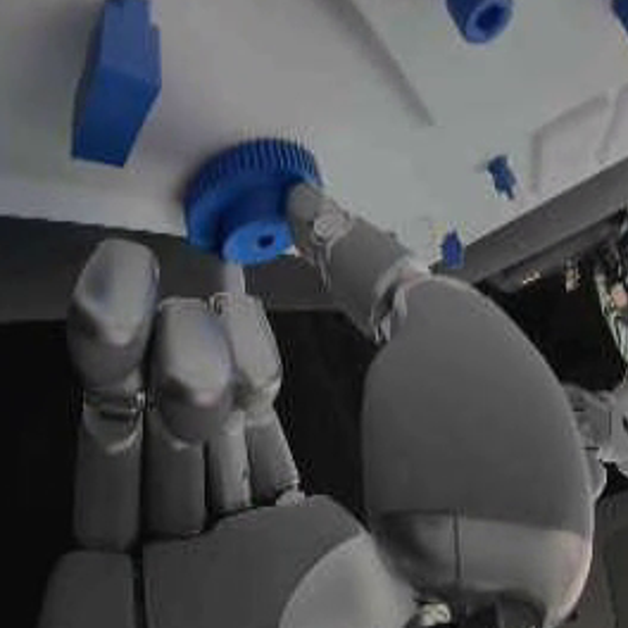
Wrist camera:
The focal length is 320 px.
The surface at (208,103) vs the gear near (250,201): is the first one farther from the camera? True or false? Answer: false
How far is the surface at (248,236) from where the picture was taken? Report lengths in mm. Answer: 120 millimetres
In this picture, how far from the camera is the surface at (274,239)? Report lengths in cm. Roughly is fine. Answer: 13 centimetres
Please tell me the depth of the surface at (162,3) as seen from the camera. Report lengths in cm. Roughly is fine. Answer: 5 centimetres
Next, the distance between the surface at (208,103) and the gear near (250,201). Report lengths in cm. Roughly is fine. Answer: 3 centimetres
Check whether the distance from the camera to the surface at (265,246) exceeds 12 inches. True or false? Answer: false
